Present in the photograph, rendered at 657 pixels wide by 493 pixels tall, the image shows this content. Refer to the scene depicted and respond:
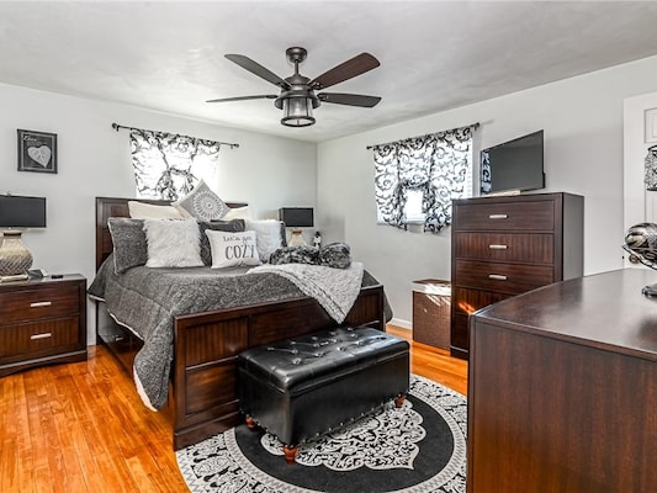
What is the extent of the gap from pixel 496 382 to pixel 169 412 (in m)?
2.12

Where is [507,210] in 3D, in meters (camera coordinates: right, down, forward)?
(1.46, -0.30, 3.30)

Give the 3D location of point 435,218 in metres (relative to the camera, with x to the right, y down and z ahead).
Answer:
(1.14, -0.30, 4.29)

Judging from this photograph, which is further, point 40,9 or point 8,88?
point 8,88

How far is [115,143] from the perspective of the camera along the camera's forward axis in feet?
12.7

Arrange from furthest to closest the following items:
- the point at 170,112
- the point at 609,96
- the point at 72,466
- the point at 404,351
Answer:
the point at 170,112 → the point at 609,96 → the point at 404,351 → the point at 72,466

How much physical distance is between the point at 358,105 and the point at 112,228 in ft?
7.37

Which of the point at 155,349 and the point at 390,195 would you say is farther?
the point at 390,195

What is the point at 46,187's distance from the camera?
11.4ft

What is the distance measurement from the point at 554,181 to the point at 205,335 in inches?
125

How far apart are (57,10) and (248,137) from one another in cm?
284

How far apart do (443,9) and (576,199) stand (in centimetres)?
188

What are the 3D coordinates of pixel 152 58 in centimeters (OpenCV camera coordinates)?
(-129, -137, 279)

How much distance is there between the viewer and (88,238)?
12.2 ft

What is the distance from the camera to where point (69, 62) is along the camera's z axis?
9.29 feet

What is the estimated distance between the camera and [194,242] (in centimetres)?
337

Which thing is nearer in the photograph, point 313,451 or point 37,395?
point 313,451

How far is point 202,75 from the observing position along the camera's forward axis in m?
3.11

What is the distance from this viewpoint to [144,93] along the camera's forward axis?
3492 millimetres

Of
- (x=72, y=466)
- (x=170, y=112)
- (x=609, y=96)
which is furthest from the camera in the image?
(x=170, y=112)

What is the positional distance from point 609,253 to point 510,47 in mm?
1777

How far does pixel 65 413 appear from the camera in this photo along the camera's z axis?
2407 mm

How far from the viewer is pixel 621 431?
714 millimetres
